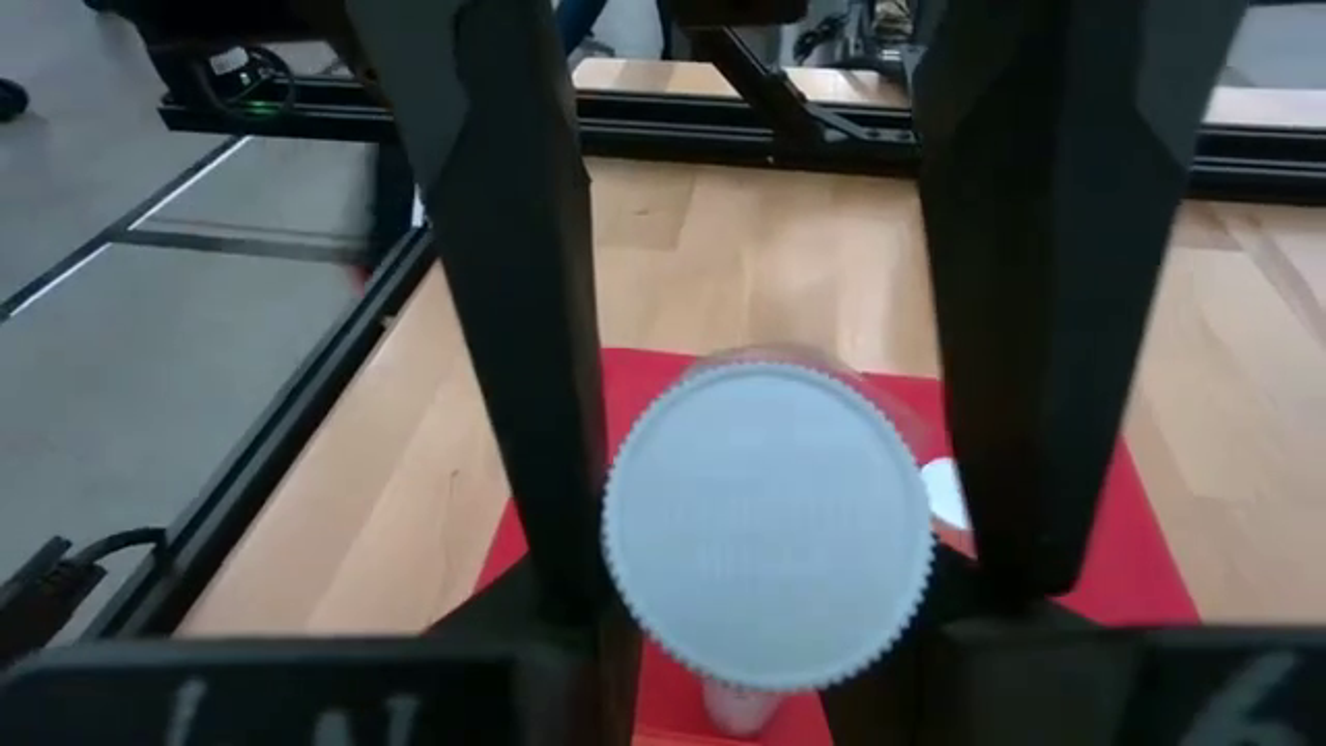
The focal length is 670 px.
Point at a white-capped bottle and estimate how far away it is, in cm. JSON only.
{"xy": [767, 525], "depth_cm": 5.4}
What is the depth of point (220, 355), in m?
1.425
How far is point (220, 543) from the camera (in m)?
0.267
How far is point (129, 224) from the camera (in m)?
1.880
